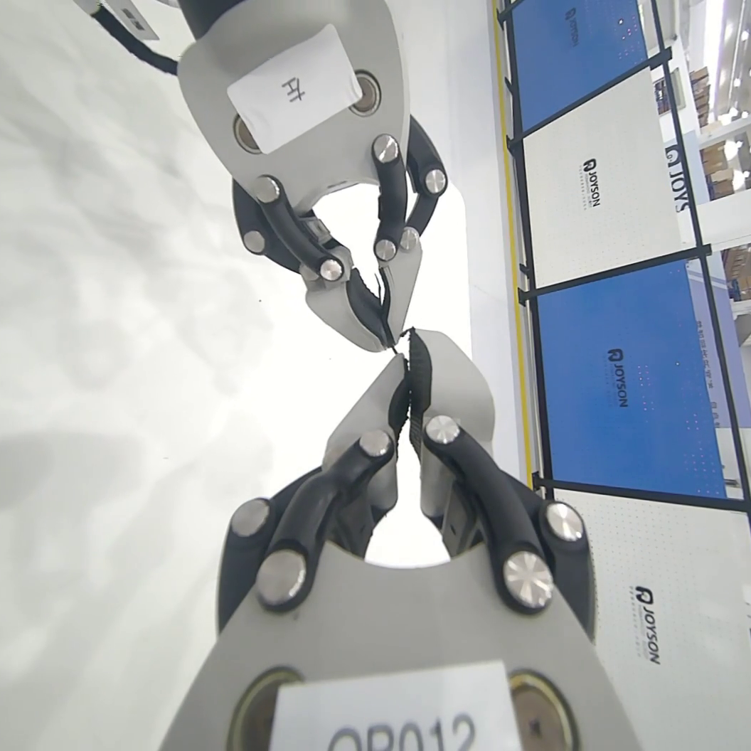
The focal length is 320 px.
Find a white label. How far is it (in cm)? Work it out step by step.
Position in the image: (304, 84)
Edge pixels: (244, 122), (349, 59)
Span in the image = sqrt((349 - 244)^2 + (122 - 59)^2) = 122 px
Physical span: about 3.9 cm
Distance from the camera = focal length * physical span / span in the image = 320 * 3.9 / 122 = 10.2 cm
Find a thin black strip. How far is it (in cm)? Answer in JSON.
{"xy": [661, 58], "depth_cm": 222.4}
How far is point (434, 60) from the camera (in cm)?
195.7
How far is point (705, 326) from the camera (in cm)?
184.4
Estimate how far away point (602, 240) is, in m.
2.266
